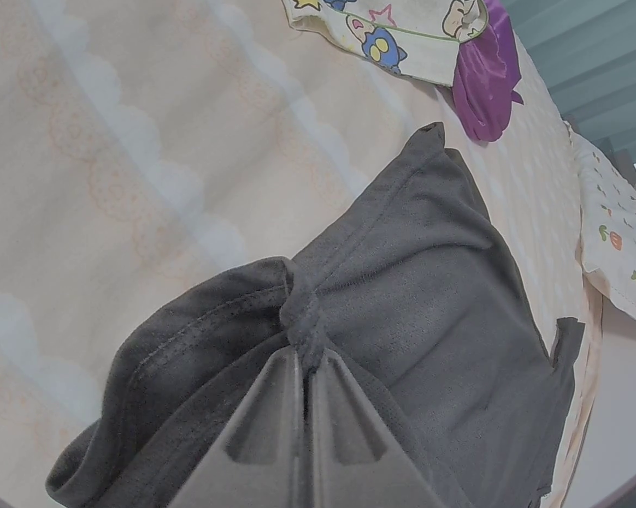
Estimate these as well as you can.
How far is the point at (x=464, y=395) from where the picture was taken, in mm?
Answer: 174
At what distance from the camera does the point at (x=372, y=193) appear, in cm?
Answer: 15.0
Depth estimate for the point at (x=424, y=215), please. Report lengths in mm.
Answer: 160
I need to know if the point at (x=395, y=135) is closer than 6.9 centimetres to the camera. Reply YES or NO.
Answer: NO
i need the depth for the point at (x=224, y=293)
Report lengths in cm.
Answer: 9.6
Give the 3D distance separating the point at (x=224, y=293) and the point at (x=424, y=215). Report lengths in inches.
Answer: 4.7
